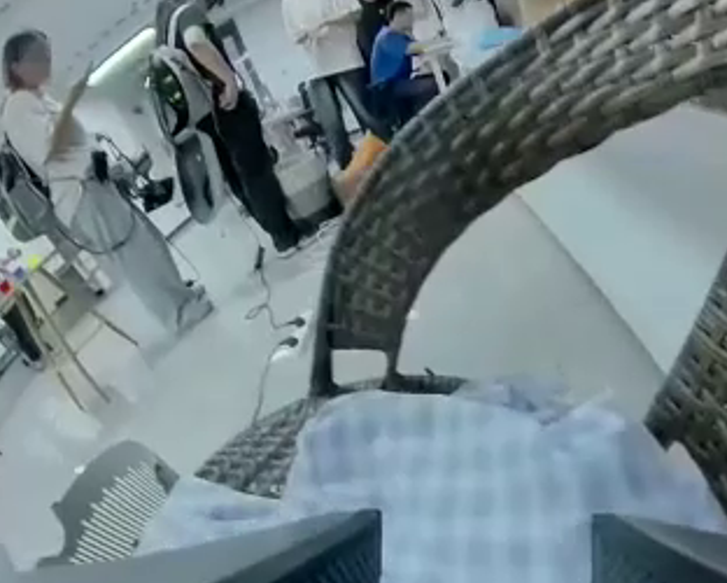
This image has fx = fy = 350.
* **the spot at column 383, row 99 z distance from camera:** 251.6 cm.
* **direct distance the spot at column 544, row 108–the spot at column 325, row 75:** 264.3 cm.
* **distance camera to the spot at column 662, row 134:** 99.6 cm.
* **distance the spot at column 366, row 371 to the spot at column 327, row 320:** 65.7 cm.
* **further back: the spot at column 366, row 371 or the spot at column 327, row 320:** The spot at column 366, row 371.
